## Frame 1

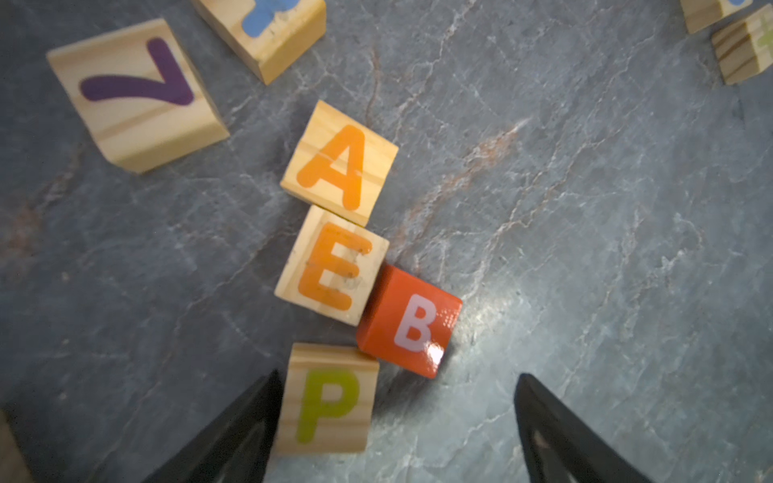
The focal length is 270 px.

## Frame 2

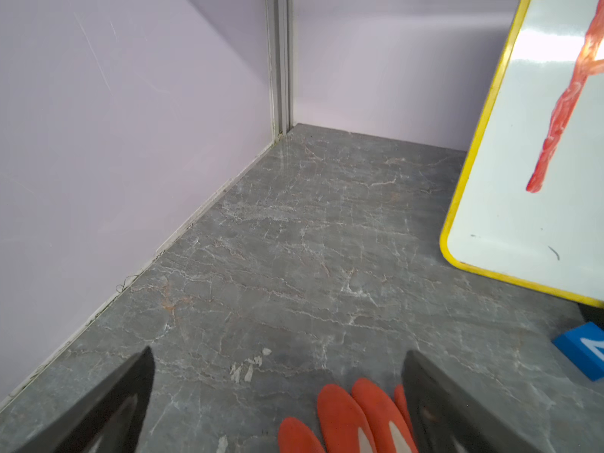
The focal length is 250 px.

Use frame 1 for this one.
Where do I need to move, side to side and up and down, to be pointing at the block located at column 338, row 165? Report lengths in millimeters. 16 to the left; 68 up
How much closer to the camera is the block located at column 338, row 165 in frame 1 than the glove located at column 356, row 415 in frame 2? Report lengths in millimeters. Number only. 70
